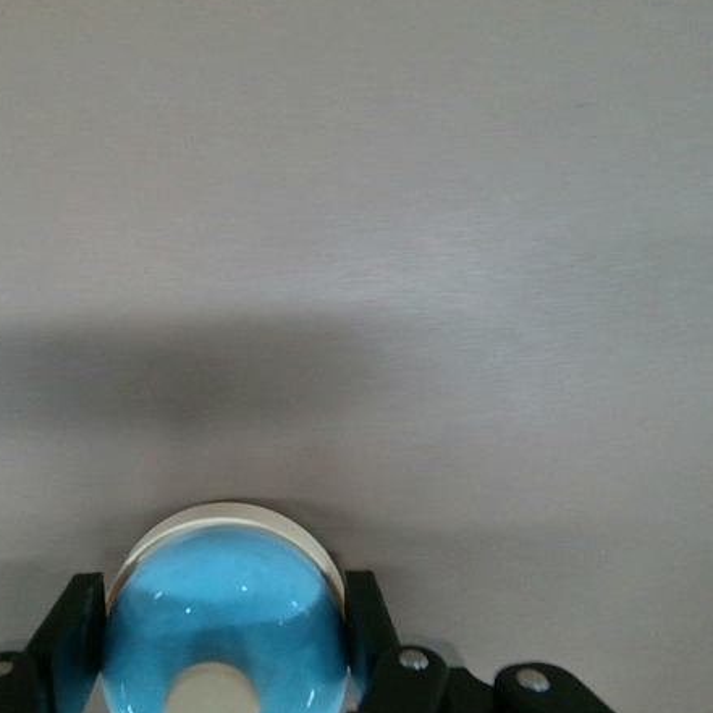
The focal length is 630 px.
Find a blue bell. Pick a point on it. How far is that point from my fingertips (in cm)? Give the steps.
Where the fingertips would meet: at (222, 598), depth ~ 16.4 cm
Blue bell: at (223, 650), depth ~ 12.7 cm
Forward = object depth - fingertip depth = 12.7 - 16.4 = -3.7 cm
Right of the fingertips ~ 0.3 cm
Down from the fingertips ~ -0.3 cm
Total distance = sqrt(forward**2 + right**2 + down**2) = sqrt((-3.7)**2 + 0.3**2 + (-0.3)**2) = 3.7 cm
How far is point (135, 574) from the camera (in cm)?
13.9
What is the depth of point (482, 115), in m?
0.157
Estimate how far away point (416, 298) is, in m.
0.160
